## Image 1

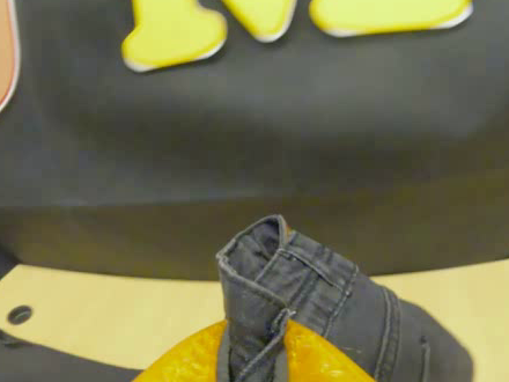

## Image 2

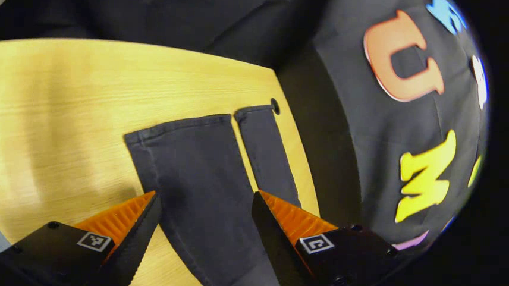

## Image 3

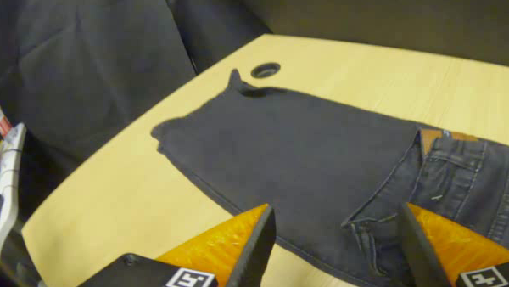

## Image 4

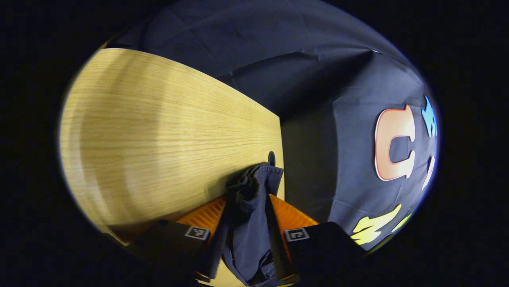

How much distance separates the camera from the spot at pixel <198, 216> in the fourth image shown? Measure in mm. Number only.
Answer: 82
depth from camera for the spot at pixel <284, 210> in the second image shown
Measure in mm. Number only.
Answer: 122
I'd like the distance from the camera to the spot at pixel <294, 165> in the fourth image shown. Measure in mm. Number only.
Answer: 388
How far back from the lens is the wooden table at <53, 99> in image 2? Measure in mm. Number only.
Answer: 99
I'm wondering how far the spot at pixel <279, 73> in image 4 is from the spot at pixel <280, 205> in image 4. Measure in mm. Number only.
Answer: 427
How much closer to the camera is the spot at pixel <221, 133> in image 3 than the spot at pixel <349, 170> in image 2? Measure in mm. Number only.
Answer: 241
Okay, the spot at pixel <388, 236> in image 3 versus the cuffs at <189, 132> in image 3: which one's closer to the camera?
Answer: spot at pixel <388, 236> in image 3
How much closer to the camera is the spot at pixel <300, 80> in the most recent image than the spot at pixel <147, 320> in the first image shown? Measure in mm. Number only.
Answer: 136
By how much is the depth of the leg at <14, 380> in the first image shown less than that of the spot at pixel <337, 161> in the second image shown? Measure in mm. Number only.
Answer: 256
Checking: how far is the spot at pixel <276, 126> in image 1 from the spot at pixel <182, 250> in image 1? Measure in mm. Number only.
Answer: 250
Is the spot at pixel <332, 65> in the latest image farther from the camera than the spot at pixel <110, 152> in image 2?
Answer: yes
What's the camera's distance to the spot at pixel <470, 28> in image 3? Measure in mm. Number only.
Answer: 261
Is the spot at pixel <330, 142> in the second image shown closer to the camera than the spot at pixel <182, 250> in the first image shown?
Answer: no
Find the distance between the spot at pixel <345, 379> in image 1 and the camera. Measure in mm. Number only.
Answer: 97
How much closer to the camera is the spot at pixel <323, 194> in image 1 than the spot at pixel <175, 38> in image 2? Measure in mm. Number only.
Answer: 114
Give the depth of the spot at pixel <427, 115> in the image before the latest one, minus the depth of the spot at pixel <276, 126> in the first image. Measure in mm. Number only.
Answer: -111
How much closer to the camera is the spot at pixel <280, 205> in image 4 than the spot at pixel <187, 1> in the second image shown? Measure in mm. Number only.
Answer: 294
